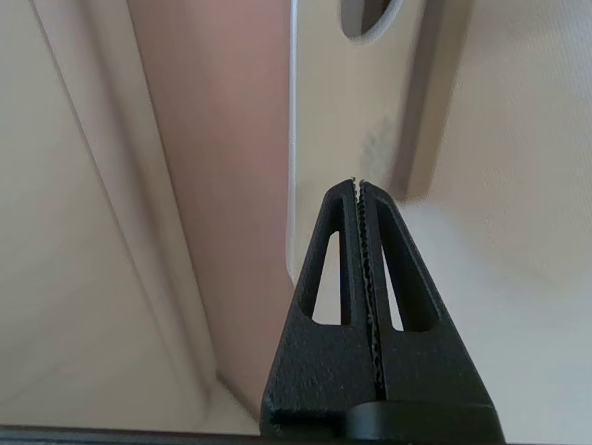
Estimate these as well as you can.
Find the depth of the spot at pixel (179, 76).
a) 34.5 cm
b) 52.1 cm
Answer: b) 52.1 cm
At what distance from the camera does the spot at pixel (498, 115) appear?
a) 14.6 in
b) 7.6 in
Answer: b) 7.6 in
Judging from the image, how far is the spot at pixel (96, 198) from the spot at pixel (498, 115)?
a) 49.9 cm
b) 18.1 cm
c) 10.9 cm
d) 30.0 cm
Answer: a) 49.9 cm
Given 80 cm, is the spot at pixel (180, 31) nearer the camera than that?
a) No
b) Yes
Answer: b) Yes
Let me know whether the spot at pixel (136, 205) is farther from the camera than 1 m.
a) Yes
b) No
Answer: b) No
